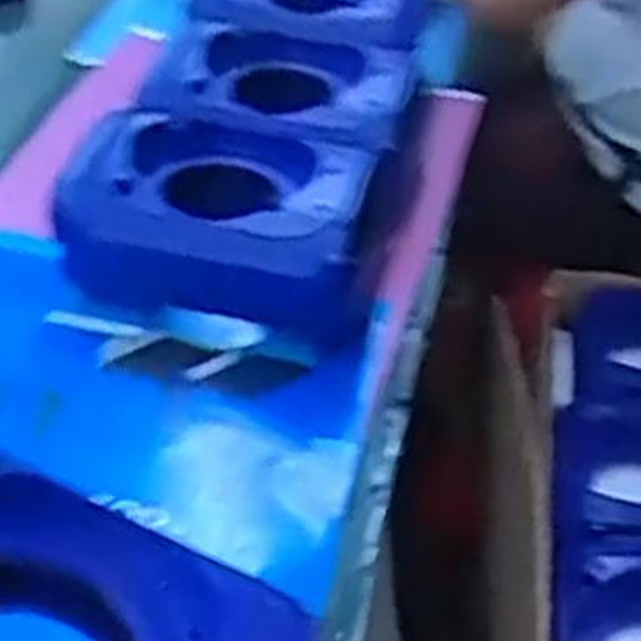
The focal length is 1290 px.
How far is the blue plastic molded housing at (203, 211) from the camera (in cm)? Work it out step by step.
Opposite edges: (53, 192), (386, 252)
True size ≈ 25.8 cm
Size in the image = sqrt((386 - 53)^2 + (252 - 192)^2) = 338 px
Distance = focal length * true size / size in the image = 1290 * 25.8 / 338 = 98.5 cm
